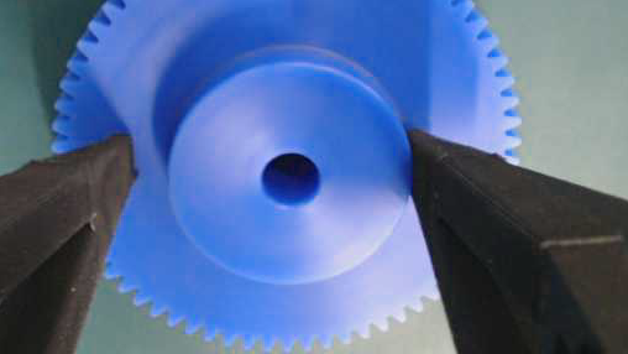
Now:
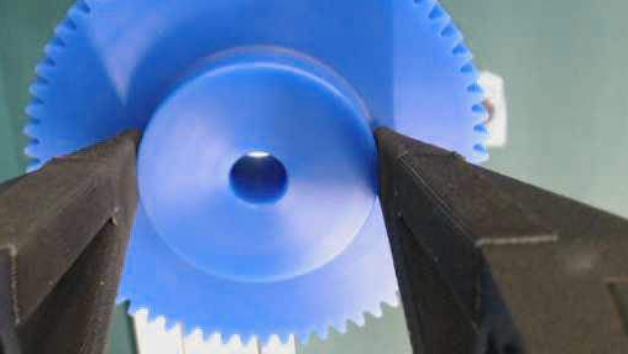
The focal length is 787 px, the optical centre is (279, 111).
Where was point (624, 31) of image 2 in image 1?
[522, 10]
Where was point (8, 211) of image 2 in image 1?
on the gripper
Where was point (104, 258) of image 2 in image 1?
on the gripper
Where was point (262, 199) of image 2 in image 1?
moved
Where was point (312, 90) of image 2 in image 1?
moved
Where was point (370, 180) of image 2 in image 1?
moved
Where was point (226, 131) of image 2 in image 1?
moved
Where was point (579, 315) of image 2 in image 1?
on the gripper
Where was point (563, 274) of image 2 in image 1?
on the gripper
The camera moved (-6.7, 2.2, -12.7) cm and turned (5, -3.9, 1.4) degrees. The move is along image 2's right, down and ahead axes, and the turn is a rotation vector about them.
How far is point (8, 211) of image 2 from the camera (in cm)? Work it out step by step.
In image 1: it moves with the camera, so can't triangulate
Depth by eye ~ 11.0 cm
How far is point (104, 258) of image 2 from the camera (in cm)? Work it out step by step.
In image 1: it moves with the camera, so can't triangulate
Depth by eye ~ 14.2 cm
